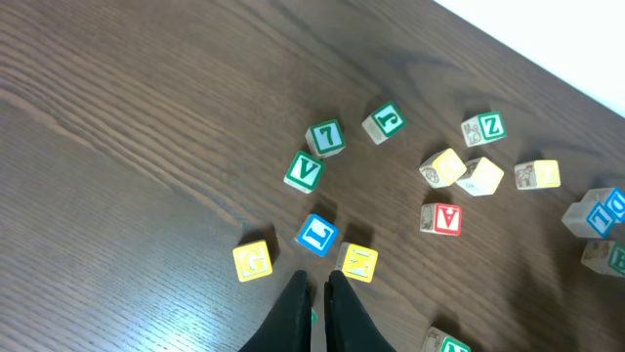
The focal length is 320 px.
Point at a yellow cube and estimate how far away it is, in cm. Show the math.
Position in the image: (252, 260)
Edge pixels: (248, 243), (256, 277)
Apparent span = sqrt((256 - 248)^2 + (277 - 243)^2) = 35 px
Real span ≈ 3.1 cm
Depth = focal length * real span / apparent span = 320 * 3.1 / 35 = 28.3 cm
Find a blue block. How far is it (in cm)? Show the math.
Position in the image: (317, 234)
Edge pixels: (303, 225), (331, 244)
Apparent span = sqrt((331 - 303)^2 + (244 - 225)^2) = 34 px
Real span ≈ 3.1 cm
Depth = focal length * real span / apparent span = 320 * 3.1 / 34 = 29.2 cm
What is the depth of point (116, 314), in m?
0.29
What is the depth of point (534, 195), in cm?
37.6
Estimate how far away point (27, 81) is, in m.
0.30
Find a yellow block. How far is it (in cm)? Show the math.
Position in the image: (548, 170)
Edge pixels: (547, 160), (547, 187)
Apparent span = 187 - 160 = 27 px
Real span ≈ 2.9 cm
Depth = focal length * real span / apparent span = 320 * 2.9 / 27 = 34.4 cm
